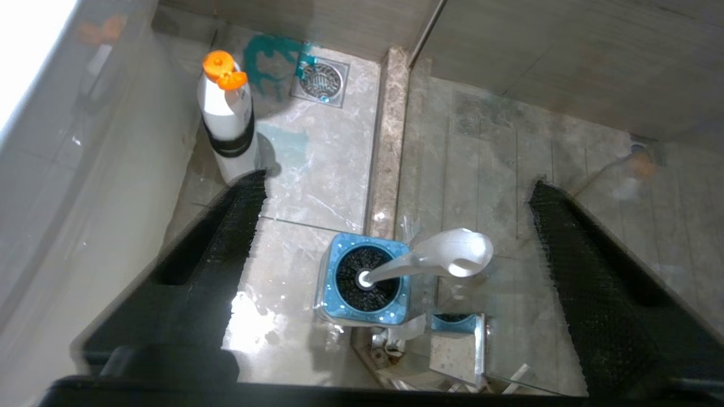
- Checking: how far is the toilet brush near (447,257) from my camera right now? Measure in cm. Roughly is fine.
= 19
- How far does the camera sit from the white cleaner bottle near (226,118)? Measure in cm. Roughly is fine.
= 41
- Let me know the depth of the floor drain near (319,82). Measure in cm. Roughly is fine.
= 70
- What margin of depth does point (77,212) have over point (489,379)? Measure in cm. Roughly is fine.
= 4
- distance from camera to the stone kerb near (387,130)? Measure in cm. Roughly is fine.
= 65
- From where this photo was taken, how far away is point (348,186)? Measure in cm. Roughly is fine.
= 66
